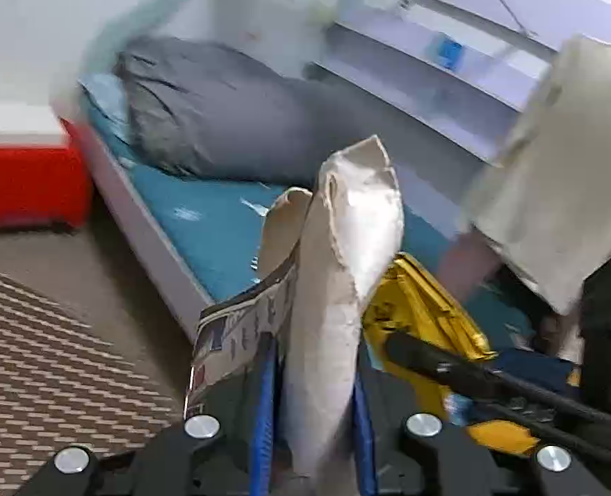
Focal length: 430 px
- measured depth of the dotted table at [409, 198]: no dotted table in this image
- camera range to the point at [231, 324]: 15 centimetres
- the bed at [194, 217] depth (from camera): 110 centimetres
